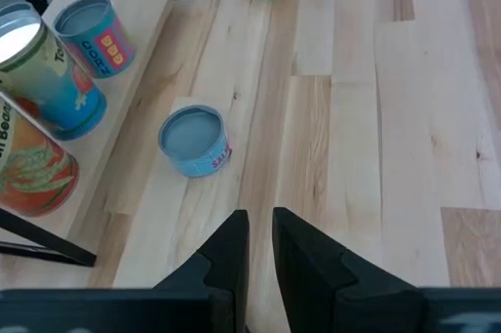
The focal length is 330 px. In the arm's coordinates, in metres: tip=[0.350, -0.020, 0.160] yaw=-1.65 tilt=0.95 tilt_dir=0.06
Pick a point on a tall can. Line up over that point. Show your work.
Tall can: pixel (15, 52)
Going straight down, the gripper lands at: (287, 315)
Offset right in the picture ≈ -0.181 m
Offset up in the picture ≈ 0.167 m
Picture right, in the arm's axes = (cos(yaw), sin(yaw)) = (cos(-1.65), sin(-1.65)) = (-0.079, -0.997)
Picture up, in the arm's axes = (-sin(yaw), cos(yaw)) = (0.997, -0.079)
Move = offset right * picture right + offset up * picture up = -0.181 * (-0.079, -0.997) + 0.167 * (0.997, -0.079) = (0.181, 0.167) m
New position = tip + move = (0.350, -0.020) + (0.181, 0.167) = (0.531, 0.147) m
Length of the move = sqrt(0.181^2 + 0.167^2) = 0.246 m
Lined up to begin with (within 0.02 m)? 0.246 >= 0.02, so no
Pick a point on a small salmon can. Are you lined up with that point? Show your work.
Small salmon can: pixel (194, 142)
Going straight down, the gripper lands at: (287, 315)
Offset right in the picture ≈ -0.073 m
Offset up in the picture ≈ 0.152 m
Picture right, in the arm's axes = (cos(yaw), sin(yaw)) = (cos(-1.65), sin(-1.65)) = (-0.079, -0.997)
Picture up, in the arm's axes = (-sin(yaw), cos(yaw)) = (0.997, -0.079)
Move = offset right * picture right + offset up * picture up = -0.073 * (-0.079, -0.997) + 0.152 * (0.997, -0.079) = (0.157, 0.061) m
New position = tip + move = (0.350, -0.020) + (0.157, 0.061) = (0.507, 0.041) m
Length of the move = sqrt(0.157^2 + 0.061^2) = 0.168 m
Lined up (within 0.02 m)? 0.168 >= 0.02, so no
